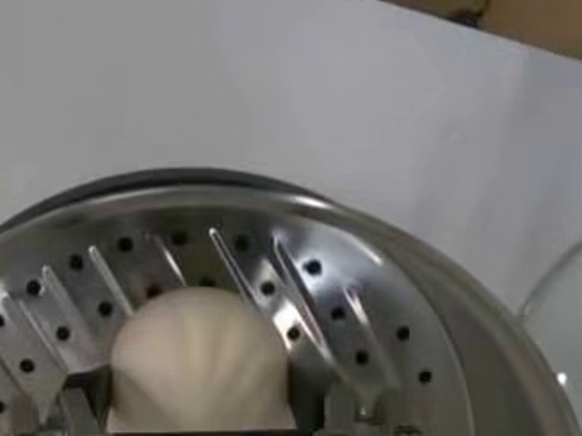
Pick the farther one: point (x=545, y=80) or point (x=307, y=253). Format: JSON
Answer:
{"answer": "point (x=545, y=80)"}
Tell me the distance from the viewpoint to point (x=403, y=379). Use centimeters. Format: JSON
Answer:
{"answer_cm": 29.4}
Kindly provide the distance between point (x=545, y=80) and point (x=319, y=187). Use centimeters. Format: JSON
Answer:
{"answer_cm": 17.1}
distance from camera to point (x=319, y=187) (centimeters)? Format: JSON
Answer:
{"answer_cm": 42.1}
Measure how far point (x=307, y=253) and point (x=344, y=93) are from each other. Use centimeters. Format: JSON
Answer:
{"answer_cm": 17.9}
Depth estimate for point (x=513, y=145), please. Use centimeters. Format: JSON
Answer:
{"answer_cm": 44.7}
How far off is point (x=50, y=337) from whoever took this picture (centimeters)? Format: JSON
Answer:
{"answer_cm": 25.0}
